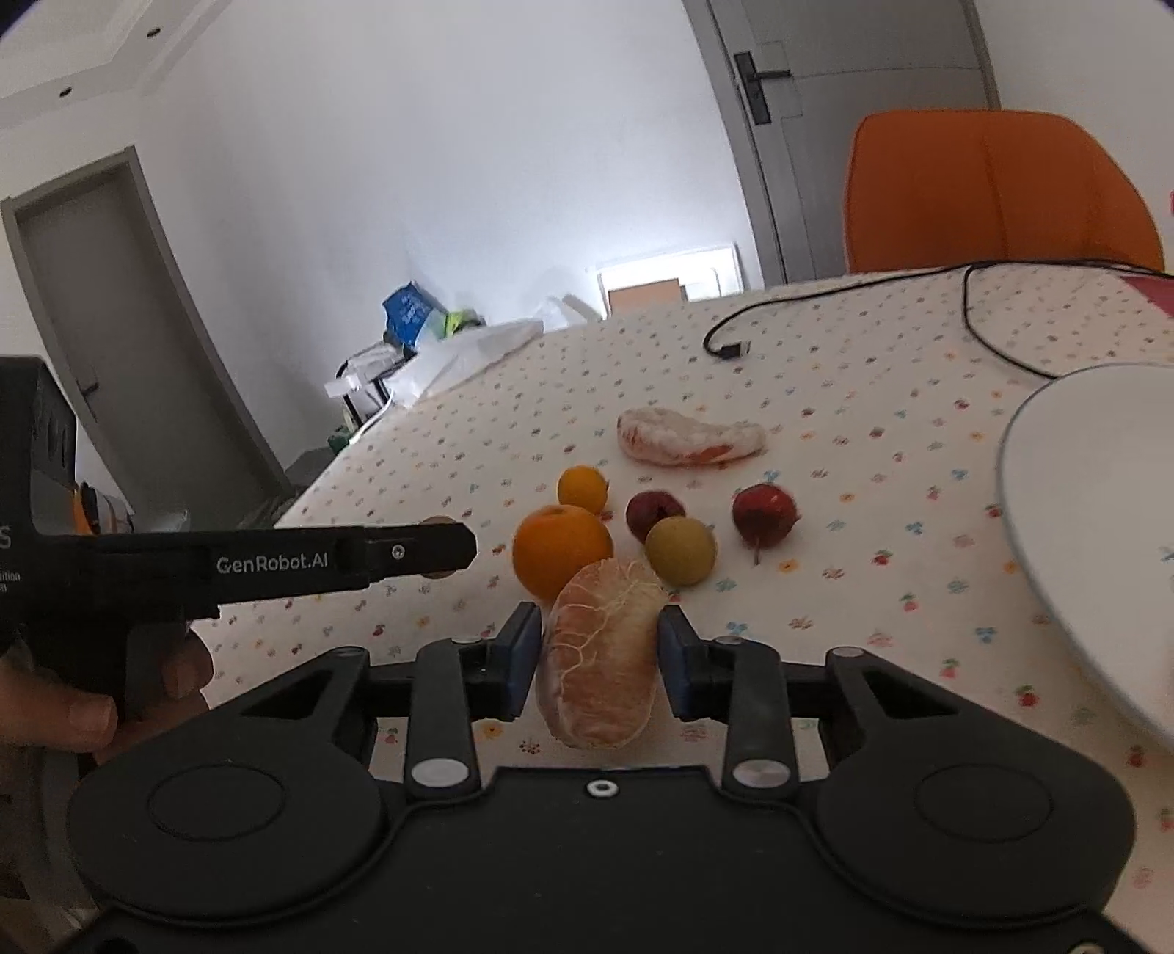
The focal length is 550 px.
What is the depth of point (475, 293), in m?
1.794
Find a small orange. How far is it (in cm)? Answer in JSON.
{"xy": [580, 485], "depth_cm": 24.7}
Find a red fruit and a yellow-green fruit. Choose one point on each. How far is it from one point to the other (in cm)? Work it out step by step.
Red fruit: pixel (764, 508), depth ≈ 19.7 cm
Yellow-green fruit: pixel (682, 548), depth ≈ 19.2 cm
Offset across the image ≈ 3.4 cm
Depth offset = 19.7 - 19.2 = 0.5 cm
Straight-line distance = √(offset across the image² + depth offset²) = √(3.4² + 0.5²) = 3.4 cm
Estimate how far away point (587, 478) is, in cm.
24.9
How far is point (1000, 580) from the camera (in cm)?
15.3
